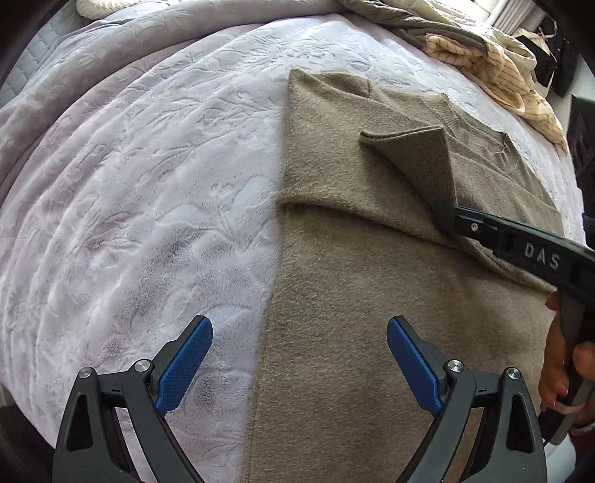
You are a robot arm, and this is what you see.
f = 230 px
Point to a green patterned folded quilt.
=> I can't tell, because I don't see any green patterned folded quilt.
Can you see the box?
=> no
Point to a sleeve.
=> (420, 159)
Point to the lilac embossed bedspread, then give the depth in centimeters.
=> (141, 193), 14.8 centimeters
Do you have the taupe knit sweater in sight?
=> yes
How far does the camera sit from the spot at (474, 274)? [centimeters]
=> 15.3 centimeters
